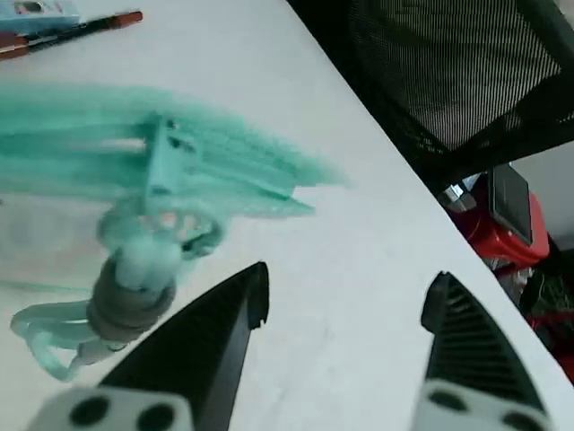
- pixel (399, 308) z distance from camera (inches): 16.0
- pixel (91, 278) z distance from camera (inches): 10.2
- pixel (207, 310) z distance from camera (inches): 4.2
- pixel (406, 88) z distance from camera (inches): 26.4
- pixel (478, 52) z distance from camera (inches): 22.2
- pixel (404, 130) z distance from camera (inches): 28.3
